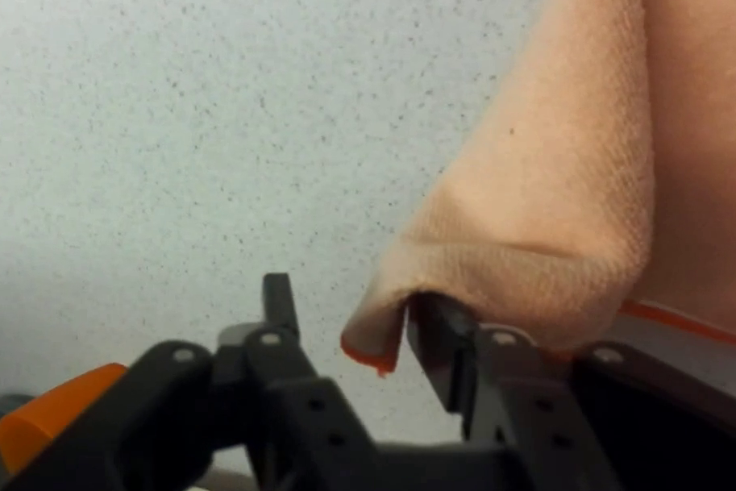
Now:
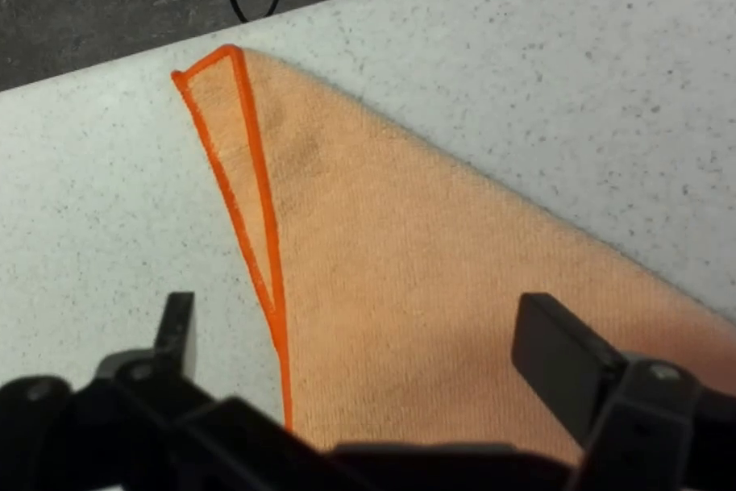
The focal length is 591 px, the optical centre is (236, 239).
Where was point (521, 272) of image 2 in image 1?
out of view
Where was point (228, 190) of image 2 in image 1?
out of view
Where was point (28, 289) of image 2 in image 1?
[73, 7]
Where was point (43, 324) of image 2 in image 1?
[95, 45]
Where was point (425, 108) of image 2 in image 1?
out of view
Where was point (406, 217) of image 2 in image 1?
out of view
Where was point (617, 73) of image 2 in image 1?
out of view
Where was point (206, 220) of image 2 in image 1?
out of view
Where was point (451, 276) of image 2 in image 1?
out of view
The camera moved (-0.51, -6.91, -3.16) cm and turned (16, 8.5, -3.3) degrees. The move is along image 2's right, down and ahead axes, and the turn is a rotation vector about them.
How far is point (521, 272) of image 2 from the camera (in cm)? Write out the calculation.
Same point in image 1: out of view, so can't triangulate
Depth ~ 23.7 cm
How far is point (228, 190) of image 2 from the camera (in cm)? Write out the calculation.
Same point in image 1: out of view, so can't triangulate
Depth ~ 28.4 cm
